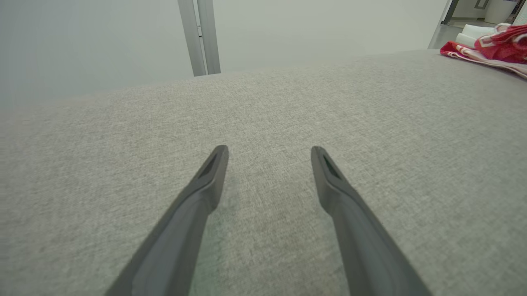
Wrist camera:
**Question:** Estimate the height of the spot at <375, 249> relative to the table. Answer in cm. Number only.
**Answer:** 3.1

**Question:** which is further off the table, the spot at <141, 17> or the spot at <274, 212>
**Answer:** spot at <141, 17>

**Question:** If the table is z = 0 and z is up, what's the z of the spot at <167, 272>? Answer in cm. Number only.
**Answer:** 2.9

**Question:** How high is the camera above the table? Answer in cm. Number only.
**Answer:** 9.0

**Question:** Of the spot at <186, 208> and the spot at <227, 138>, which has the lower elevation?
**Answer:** spot at <227, 138>

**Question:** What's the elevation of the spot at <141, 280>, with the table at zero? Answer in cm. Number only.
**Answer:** 3.2

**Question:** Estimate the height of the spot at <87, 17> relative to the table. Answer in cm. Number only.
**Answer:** 3.5

